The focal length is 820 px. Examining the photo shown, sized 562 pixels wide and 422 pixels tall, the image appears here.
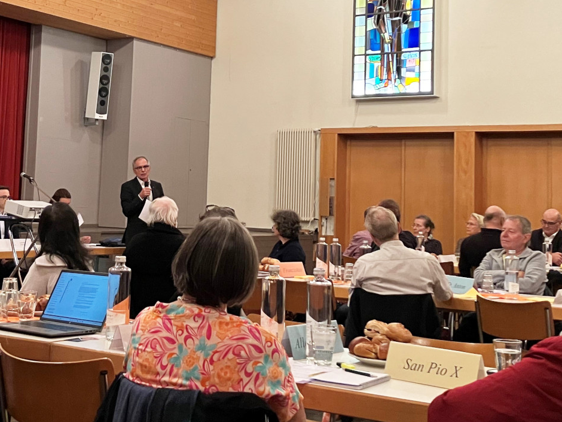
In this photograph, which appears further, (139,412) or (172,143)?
(172,143)

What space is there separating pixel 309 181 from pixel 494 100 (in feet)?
8.68

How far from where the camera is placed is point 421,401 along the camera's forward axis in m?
2.35

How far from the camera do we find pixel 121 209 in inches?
406

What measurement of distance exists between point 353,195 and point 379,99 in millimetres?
1359

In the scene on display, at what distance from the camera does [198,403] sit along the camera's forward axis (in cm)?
182

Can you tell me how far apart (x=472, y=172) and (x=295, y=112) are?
8.63ft

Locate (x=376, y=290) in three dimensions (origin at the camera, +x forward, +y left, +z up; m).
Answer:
(4.47, -0.51, -0.43)

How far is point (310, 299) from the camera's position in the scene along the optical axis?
2902 mm

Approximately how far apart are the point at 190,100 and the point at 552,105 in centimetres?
488

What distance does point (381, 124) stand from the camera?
1086 centimetres

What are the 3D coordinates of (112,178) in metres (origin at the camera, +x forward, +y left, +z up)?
(10.83, 2.27, 0.44)

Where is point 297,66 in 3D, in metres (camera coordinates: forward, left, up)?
(11.43, -0.22, 2.01)

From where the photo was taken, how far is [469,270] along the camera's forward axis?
6455 mm

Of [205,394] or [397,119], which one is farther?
[397,119]

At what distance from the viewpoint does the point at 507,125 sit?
33.0 feet

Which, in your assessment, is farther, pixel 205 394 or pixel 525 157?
pixel 525 157

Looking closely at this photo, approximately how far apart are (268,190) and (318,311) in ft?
28.7

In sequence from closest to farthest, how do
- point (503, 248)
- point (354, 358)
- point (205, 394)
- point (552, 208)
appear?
1. point (205, 394)
2. point (354, 358)
3. point (503, 248)
4. point (552, 208)

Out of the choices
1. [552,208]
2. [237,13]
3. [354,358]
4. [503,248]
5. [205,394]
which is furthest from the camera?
[237,13]

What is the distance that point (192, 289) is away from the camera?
2011 mm

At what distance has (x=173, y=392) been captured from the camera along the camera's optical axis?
6.02 ft

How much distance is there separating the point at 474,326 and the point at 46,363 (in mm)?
3542
